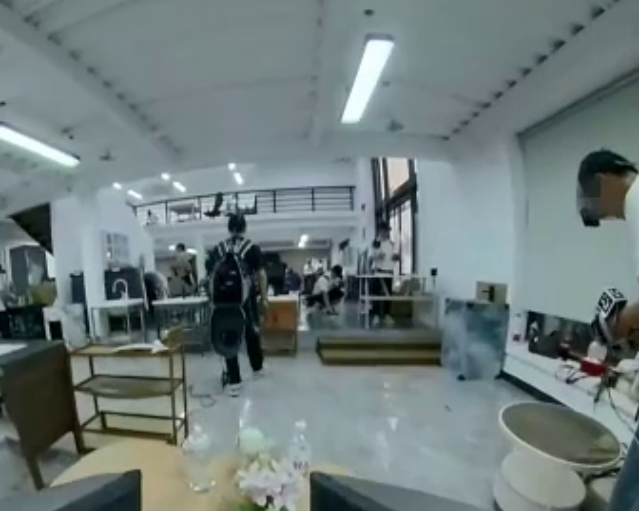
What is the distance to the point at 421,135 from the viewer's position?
3956mm

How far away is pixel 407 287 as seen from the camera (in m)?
4.667

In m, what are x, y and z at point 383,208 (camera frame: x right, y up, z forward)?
(1.231, 0.924, 5.955)

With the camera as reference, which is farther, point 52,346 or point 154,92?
point 154,92

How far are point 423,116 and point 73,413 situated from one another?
14.154 feet

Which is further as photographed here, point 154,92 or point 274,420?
point 154,92

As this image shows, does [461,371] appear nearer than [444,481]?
No

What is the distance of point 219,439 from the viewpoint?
1.479m

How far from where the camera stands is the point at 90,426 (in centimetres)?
124.9

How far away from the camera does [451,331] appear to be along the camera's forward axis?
320.2 cm

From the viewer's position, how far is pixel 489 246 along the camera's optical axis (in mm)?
3425

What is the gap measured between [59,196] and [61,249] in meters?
0.850

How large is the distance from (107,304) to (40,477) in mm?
3091

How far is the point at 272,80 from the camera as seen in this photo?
2646mm

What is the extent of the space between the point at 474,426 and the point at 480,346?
1.174 metres

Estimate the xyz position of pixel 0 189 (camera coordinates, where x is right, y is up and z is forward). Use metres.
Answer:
(-4.470, 1.416, 2.743)

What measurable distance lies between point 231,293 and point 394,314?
3.197 meters

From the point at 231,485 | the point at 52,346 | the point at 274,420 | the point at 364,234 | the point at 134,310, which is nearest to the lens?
the point at 231,485

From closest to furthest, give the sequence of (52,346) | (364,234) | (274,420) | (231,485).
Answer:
(231,485) < (52,346) < (274,420) < (364,234)

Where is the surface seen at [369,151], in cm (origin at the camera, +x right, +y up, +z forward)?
(67.5, 135.1, 396.4)

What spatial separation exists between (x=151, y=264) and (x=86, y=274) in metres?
1.272

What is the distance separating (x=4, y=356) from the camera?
78.9cm

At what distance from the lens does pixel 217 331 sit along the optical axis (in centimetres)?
227.3
